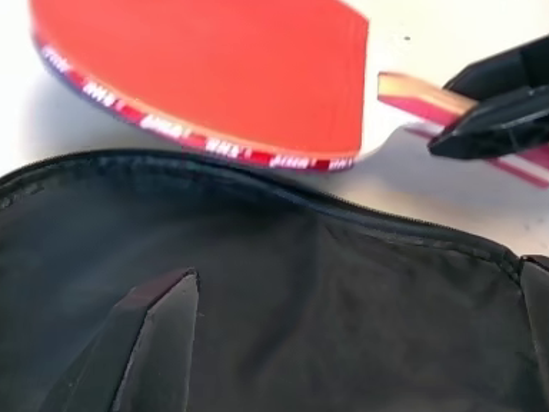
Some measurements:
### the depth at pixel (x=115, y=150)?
About 29.6 cm from the camera.

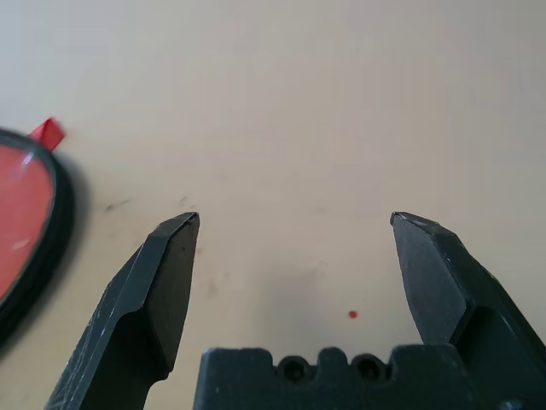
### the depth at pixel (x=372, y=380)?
About 5.9 cm from the camera.

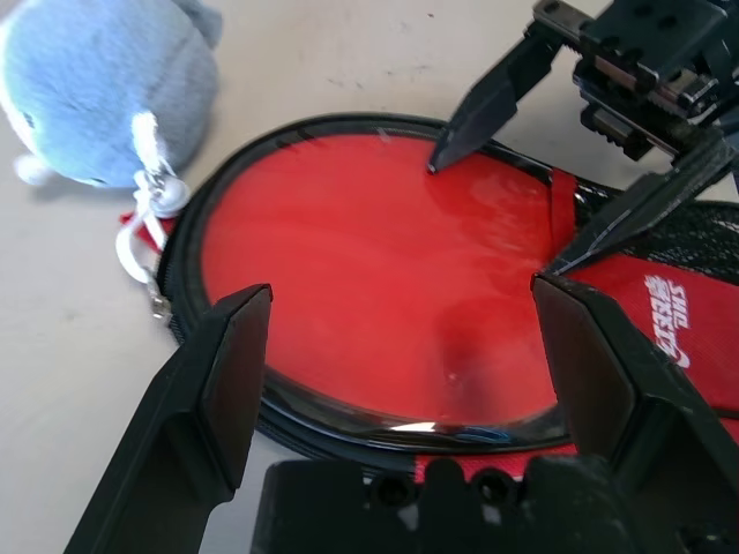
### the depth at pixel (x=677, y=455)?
About 7.5 cm from the camera.

